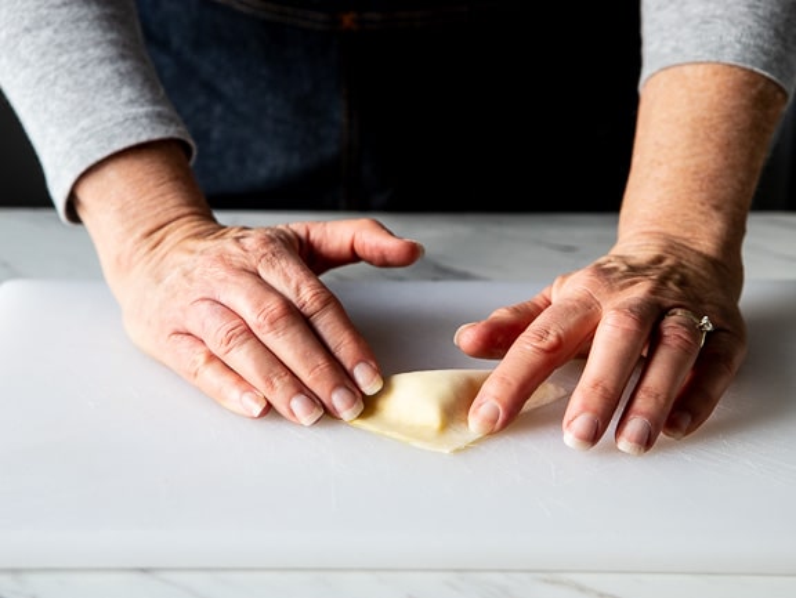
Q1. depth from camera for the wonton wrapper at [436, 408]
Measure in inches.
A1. 30.7

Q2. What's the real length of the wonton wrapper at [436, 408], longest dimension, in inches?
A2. 4.4

